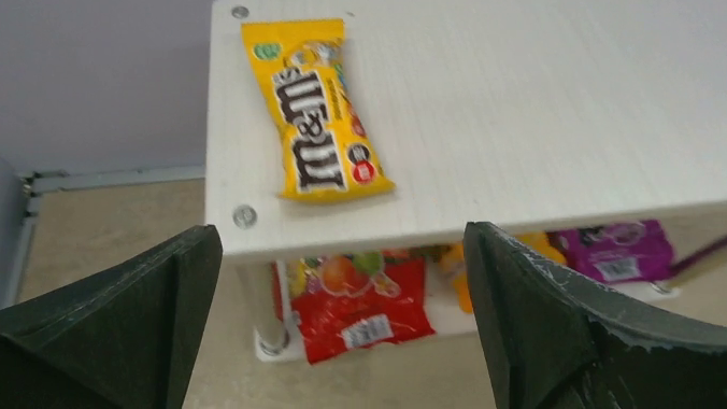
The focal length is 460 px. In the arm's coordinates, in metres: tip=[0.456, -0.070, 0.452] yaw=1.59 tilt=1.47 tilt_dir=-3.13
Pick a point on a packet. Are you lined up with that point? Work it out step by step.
Packet: pixel (332, 169)
Spot straight below the gripper: (334, 316)
Offset right in the picture ~ -0.005 m
Offset up in the picture ~ 0.069 m
Picture right, in the arm's axes = (cos(yaw), sin(yaw)) = (cos(1.59), sin(1.59)) = (-0.019, 1.000)
Picture up, in the arm's axes = (-sin(yaw), cos(yaw)) = (-1.000, -0.019)
Move = offset right * picture right + offset up * picture up = -0.005 * (-0.019, 1.000) + 0.069 * (-1.000, -0.019) = (-0.069, -0.006) m
Target = tip + move = (0.456, -0.070) + (-0.069, -0.006) = (0.387, -0.076) m
Length of the move = sqrt((-0.069)**2 + (-0.006)**2) = 0.069 m
Lined up (within 0.02 m)? 0.069 >= 0.02, so no
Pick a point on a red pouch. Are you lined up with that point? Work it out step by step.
Red pouch: pixel (355, 291)
Spot straight below the gripper: (334, 316)
Offset right in the picture ~ 0.024 m
Offset up in the picture ~ 0.093 m
Picture right, in the arm's axes = (cos(yaw), sin(yaw)) = (cos(1.59), sin(1.59)) = (-0.019, 1.000)
Picture up, in the arm's axes = (-sin(yaw), cos(yaw)) = (-1.000, -0.019)
Move = offset right * picture right + offset up * picture up = 0.024 * (-0.019, 1.000) + 0.093 * (-1.000, -0.019) = (-0.093, 0.022) m
Target = tip + move = (0.456, -0.070) + (-0.093, 0.022) = (0.363, -0.048) m
Length of the move = sqrt((-0.093)**2 + 0.022**2) = 0.096 m
Lined up (within 0.02 m)? 0.096 >= 0.02, so no
